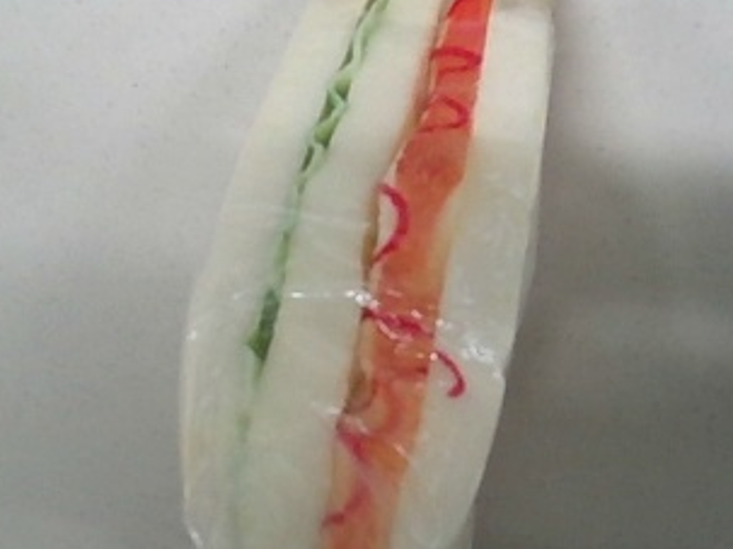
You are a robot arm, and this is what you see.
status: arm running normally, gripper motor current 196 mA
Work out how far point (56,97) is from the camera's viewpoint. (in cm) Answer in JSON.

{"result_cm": 22.3}

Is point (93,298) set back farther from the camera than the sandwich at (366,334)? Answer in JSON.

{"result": true}

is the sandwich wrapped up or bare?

it's wrapped in clear plastic.

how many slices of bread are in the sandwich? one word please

three

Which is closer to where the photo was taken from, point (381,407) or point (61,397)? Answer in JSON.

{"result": "point (381,407)"}

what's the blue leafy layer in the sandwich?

it's green, not blue, and looks like lettuce

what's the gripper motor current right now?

196 mA

